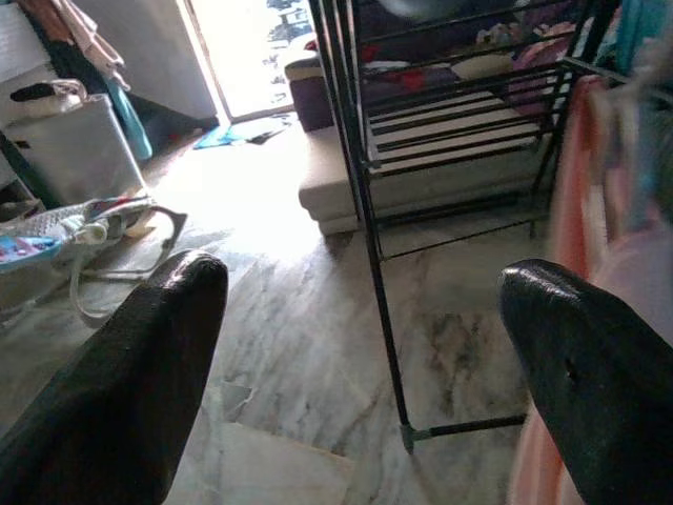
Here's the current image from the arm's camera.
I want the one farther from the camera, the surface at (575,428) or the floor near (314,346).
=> the floor near (314,346)
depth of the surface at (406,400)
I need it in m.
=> 0.941 m.
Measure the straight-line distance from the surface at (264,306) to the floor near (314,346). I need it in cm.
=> About 25.4 cm apart.
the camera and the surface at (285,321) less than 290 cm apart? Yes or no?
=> yes
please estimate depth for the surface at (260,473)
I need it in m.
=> 0.876 m.
